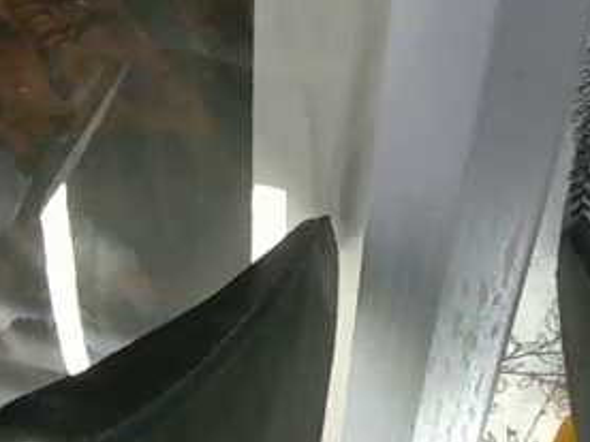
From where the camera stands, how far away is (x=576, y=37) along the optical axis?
4.72 inches

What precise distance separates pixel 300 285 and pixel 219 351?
0.081 feet

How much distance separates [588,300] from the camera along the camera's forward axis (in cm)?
11.2

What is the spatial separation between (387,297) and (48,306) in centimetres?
7.3

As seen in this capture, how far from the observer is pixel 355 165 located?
146 millimetres

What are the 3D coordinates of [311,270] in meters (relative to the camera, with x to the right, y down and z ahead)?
(0.003, 0.006, 0.126)

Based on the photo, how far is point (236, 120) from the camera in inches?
5.85

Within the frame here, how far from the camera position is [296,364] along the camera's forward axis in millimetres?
112

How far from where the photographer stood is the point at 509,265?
5.86 inches

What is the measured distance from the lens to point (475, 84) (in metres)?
0.127

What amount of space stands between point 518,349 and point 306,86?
0.214ft

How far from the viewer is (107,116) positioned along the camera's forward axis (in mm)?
156

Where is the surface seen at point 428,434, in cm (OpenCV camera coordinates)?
(2.6, 4.1, 18.2)

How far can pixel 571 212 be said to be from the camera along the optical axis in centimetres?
14.3

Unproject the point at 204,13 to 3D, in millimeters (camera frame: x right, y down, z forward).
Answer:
(-13, -30, 137)
